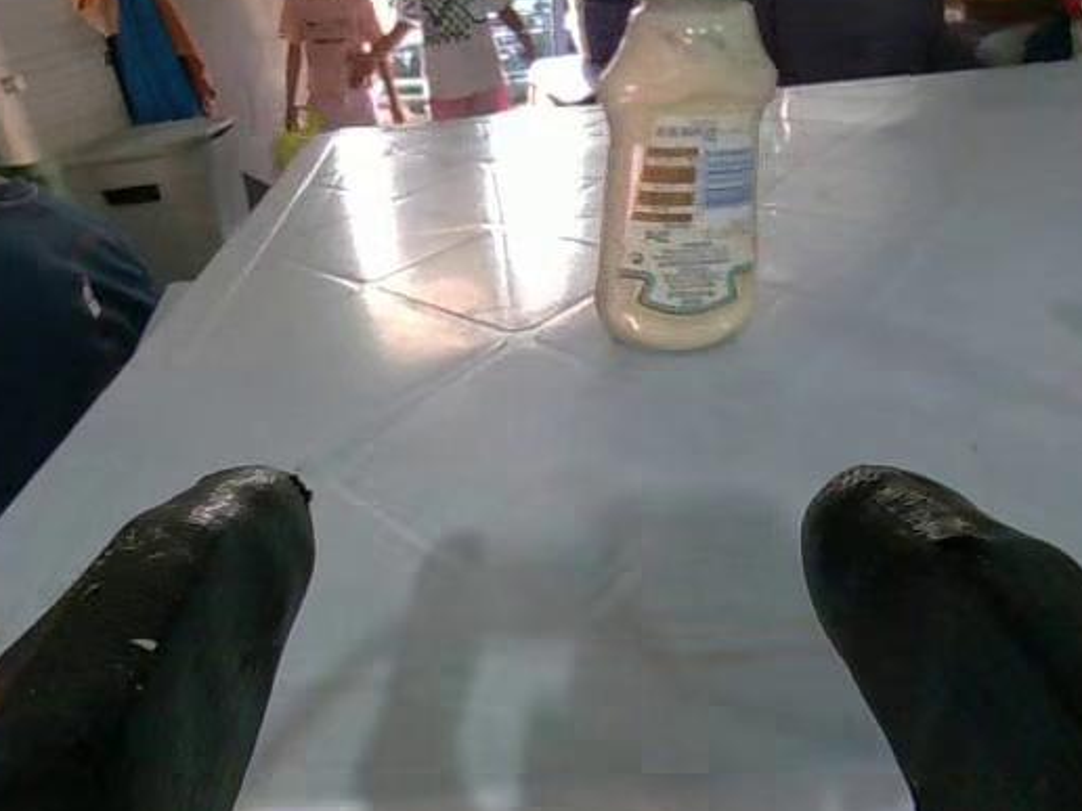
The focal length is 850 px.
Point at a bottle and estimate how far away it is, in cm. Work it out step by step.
Location: (684, 168)
Edge pixels: (607, 158), (760, 161)
Apparent size = sqrt((760 - 607)^2 + (161 - 158)^2) = 153 px
Physical size: about 5.2 cm
Depth = focal length * physical size / apparent size = 850 * 5.2 / 153 = 28.9 cm
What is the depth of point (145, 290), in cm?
69.1
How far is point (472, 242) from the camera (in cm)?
50.3
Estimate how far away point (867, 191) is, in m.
0.489
